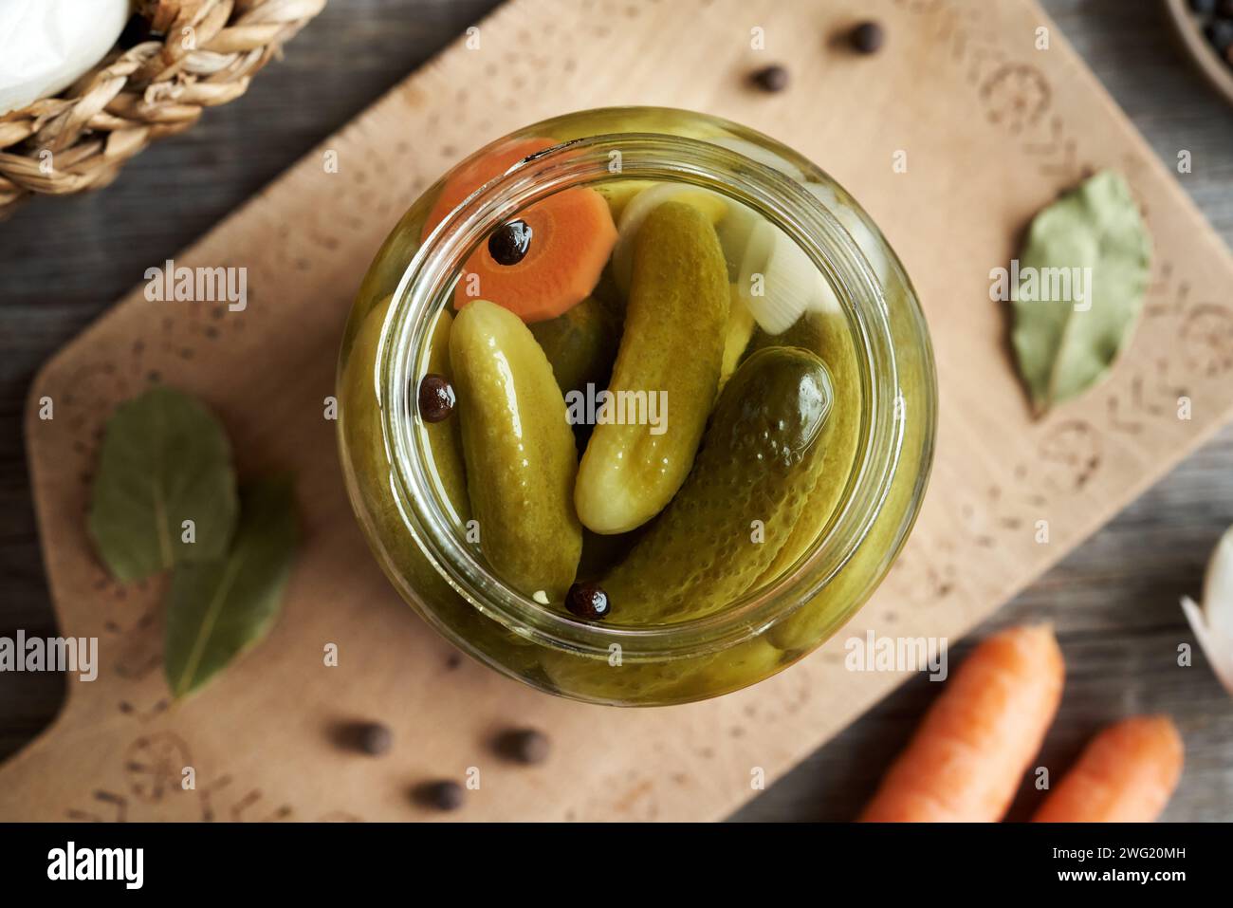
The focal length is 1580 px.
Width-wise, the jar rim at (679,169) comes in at 9 centimeters.
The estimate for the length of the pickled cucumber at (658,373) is 5 centimeters.
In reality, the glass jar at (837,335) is 10 centimeters wide.
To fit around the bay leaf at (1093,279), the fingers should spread 3 centimeters.
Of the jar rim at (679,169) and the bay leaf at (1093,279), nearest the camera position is the jar rim.
